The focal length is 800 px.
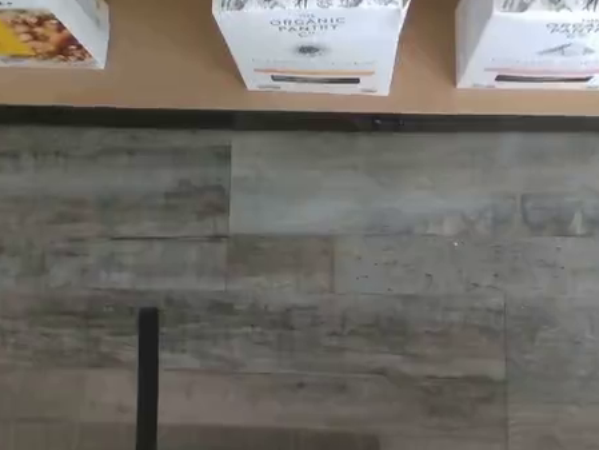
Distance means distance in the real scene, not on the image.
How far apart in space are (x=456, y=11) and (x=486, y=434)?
0.35m

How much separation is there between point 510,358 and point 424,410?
0.283 ft

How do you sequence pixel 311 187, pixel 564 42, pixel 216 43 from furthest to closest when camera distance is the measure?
pixel 311 187 → pixel 216 43 → pixel 564 42

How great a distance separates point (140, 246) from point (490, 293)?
1.043ft

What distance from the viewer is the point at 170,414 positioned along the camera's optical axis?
720mm

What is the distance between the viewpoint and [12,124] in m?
0.76

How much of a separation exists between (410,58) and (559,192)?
0.600ft

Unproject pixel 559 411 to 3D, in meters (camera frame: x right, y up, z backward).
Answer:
(0.220, -0.158, -0.695)

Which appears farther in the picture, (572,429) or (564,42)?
(572,429)

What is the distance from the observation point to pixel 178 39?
68.7 centimetres

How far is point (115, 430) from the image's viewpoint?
0.72m

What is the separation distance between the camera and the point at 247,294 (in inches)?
28.65

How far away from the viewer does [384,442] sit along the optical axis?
0.70m

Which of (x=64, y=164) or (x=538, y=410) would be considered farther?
(x=64, y=164)

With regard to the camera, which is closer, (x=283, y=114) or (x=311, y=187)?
(x=283, y=114)

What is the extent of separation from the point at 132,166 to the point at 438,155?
11.17 inches

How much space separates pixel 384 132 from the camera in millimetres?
741

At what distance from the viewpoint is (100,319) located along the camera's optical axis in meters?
0.73

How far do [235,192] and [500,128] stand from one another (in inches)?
9.68

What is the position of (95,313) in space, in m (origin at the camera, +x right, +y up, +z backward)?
(-0.187, -0.081, -0.735)

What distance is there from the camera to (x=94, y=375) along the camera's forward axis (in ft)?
2.39

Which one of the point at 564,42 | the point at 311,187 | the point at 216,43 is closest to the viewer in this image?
the point at 564,42

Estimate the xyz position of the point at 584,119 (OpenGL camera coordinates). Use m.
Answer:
(0.238, 0.088, -0.680)
